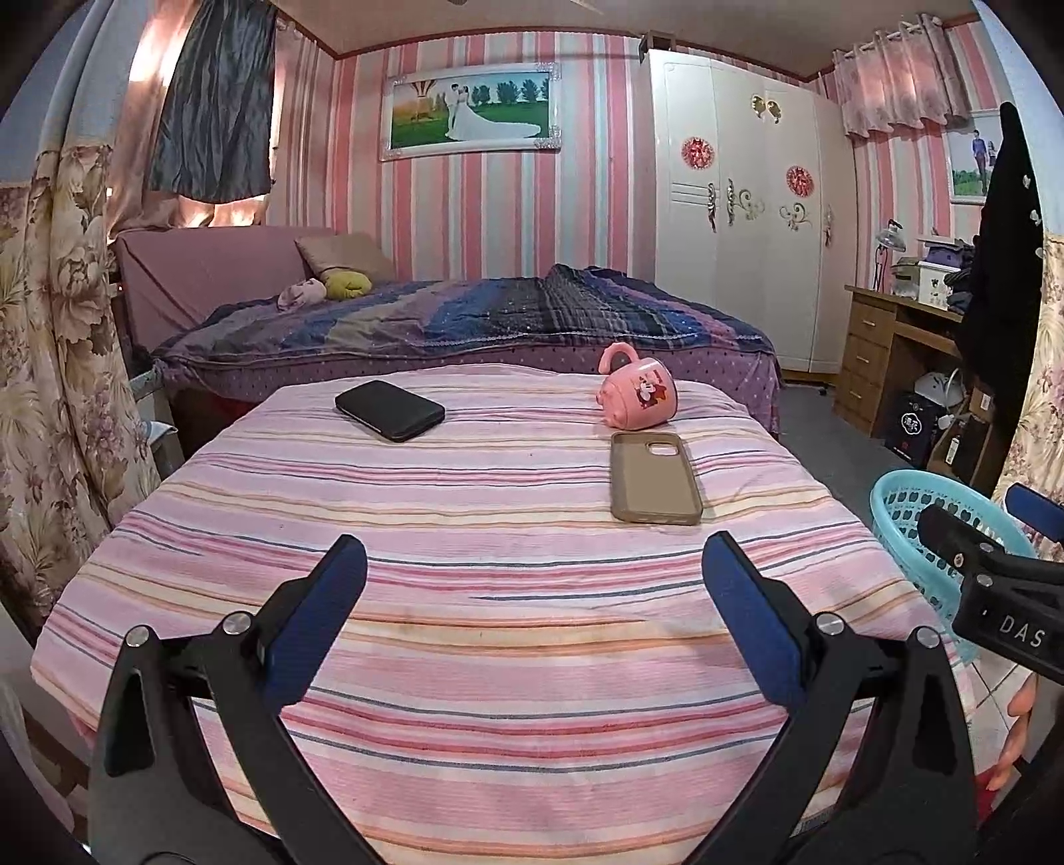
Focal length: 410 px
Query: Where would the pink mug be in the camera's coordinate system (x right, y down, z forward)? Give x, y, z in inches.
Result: (4.5, -1.2, 17.3)
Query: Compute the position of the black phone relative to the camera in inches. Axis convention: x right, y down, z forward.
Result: (-6.8, -0.6, 19.0)
